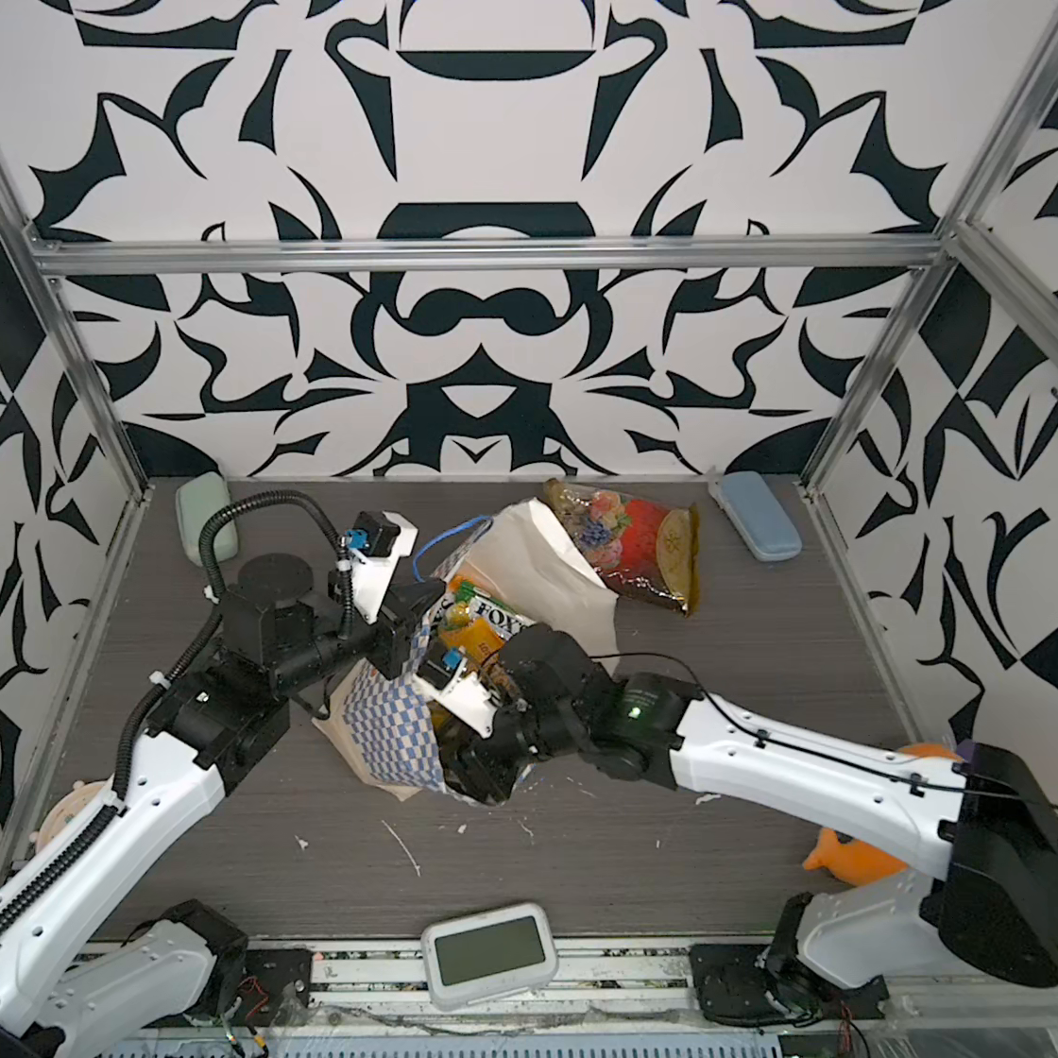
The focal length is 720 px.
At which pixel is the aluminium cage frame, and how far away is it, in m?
(935, 252), 0.938 m
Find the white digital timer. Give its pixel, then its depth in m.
(507, 952), 0.736 m
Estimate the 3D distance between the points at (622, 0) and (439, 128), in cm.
22.9
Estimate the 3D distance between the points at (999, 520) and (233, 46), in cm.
104.4
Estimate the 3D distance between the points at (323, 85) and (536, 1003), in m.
1.028
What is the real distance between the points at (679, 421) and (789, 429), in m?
0.183
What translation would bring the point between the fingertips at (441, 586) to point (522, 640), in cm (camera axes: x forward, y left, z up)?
-9.4, -7.0, -4.2
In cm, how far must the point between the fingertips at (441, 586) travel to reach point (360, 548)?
13.7
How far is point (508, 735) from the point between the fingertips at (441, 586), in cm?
15.6
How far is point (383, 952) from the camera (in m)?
0.784
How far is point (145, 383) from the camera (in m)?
1.131
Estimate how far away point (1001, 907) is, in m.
0.411
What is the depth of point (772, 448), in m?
1.227
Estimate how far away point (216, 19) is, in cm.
76.4
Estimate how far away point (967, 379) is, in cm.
92.0
